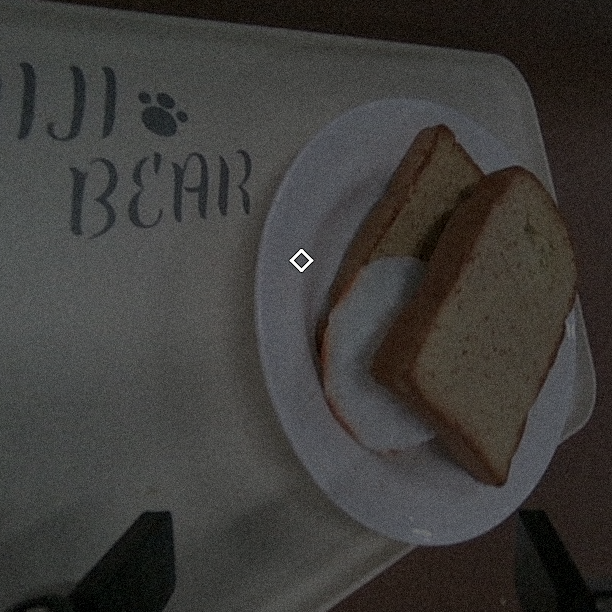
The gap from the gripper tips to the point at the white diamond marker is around 13.1 centimetres.
